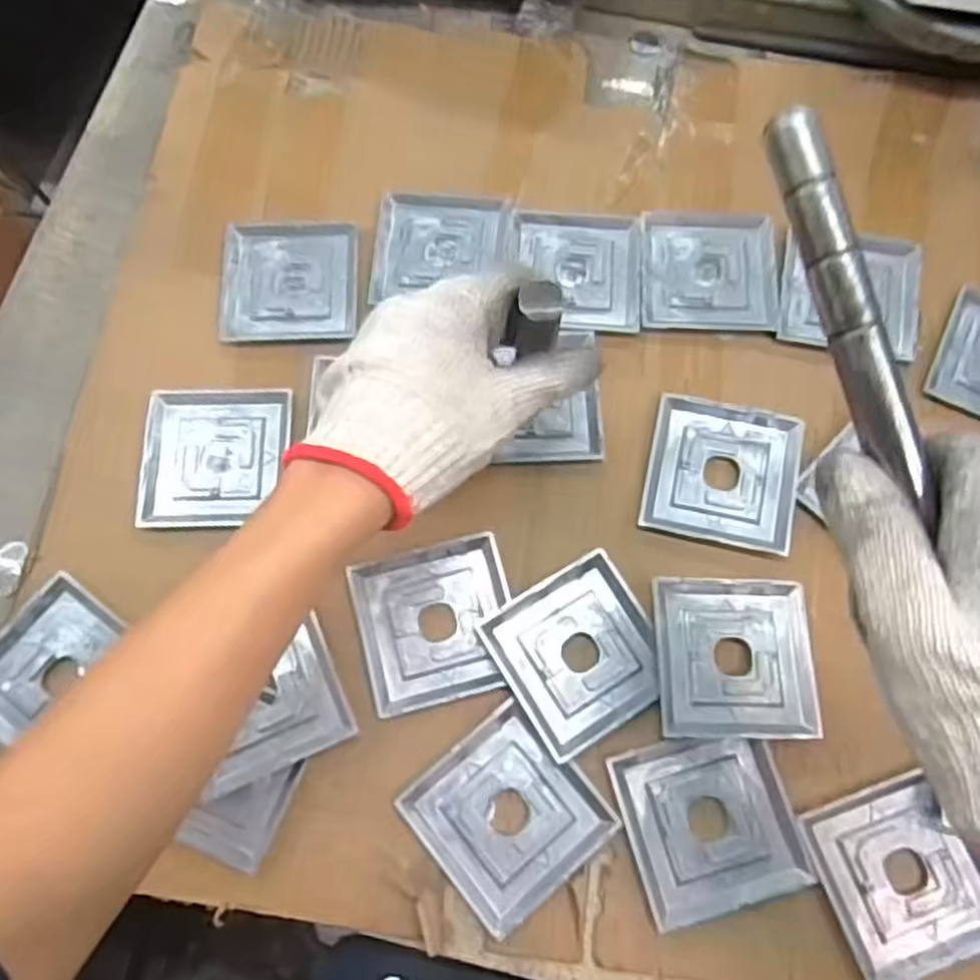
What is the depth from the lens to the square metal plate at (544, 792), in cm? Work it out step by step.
Edge pixels: (449, 750), (566, 882)
Real size parallel to the image plane ≈ 9.7 cm
Apparent size = sqrt((566 - 449)^2 + (882 - 750)^2) = 176 px
Focal length ≈ 780 px
Depth = focal length * real size / apparent size = 780 * 9.7 / 176 = 43.0 cm
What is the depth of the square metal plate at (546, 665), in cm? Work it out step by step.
Edge pixels: (532, 586), (620, 727)
Real size parallel to the image plane ≈ 9.6 cm
Apparent size = sqrt((620 - 532)^2 + (727 - 586)^2) = 166 px
Depth = focal length * real size / apparent size = 780 * 9.6 / 166 = 45.1 cm
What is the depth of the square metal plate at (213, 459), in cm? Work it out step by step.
Edge pixels: (141, 446), (289, 445)
Real size parallel to the image plane ≈ 9.3 cm
Apparent size = sqrt((289 - 141)^2 + (446 - 445)^2) = 148 px
Depth = focal length * real size / apparent size = 780 * 9.3 / 148 = 49.0 cm
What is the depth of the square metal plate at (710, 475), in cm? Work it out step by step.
Edge pixels: (648, 460), (796, 488)
Real size parallel to the image plane ≈ 9.4 cm
Apparent size = sqrt((796 - 648)^2 + (488 - 460)^2) = 151 px
Depth = focal length * real size / apparent size = 780 * 9.4 / 151 = 48.6 cm
